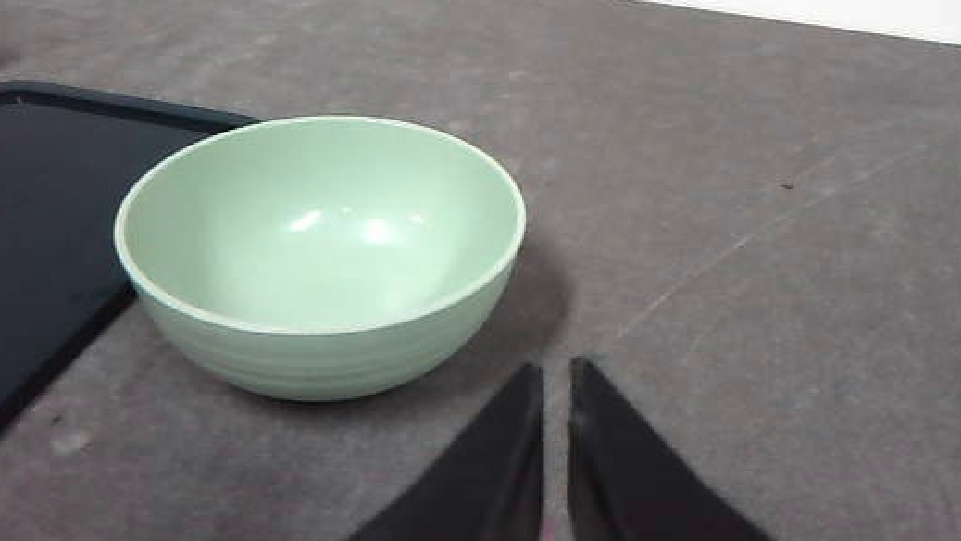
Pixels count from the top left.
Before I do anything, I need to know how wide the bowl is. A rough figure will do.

roughly 12 cm

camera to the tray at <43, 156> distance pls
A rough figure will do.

Its depth is about 40 cm.

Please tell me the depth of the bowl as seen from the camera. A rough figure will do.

About 36 cm.

